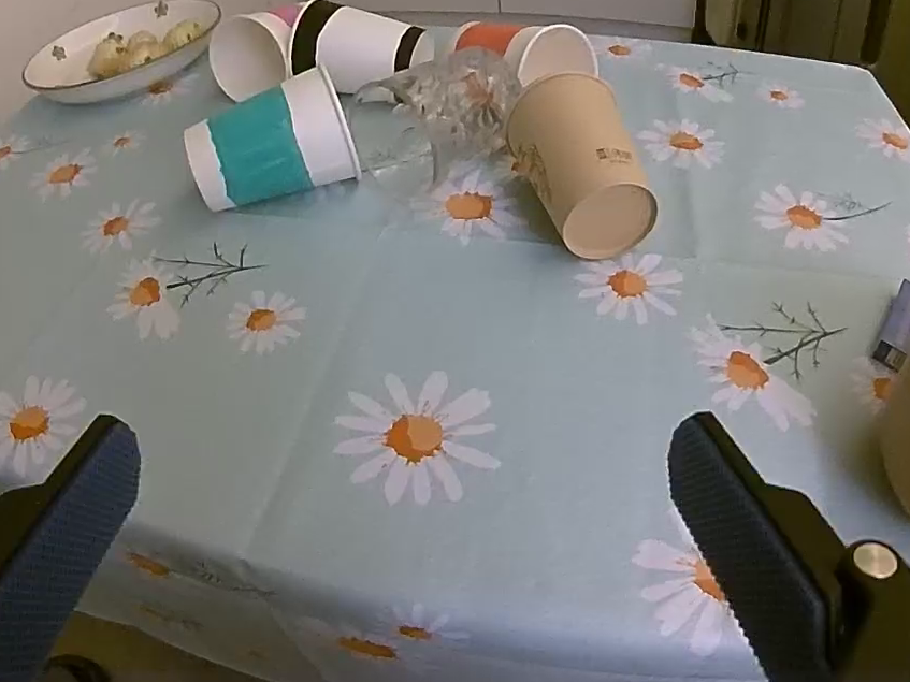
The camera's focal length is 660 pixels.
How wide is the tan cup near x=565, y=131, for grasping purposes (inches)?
2 inches
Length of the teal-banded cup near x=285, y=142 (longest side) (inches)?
4 inches
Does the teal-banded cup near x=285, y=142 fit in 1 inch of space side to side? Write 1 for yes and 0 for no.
0
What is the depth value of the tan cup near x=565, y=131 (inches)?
13 inches
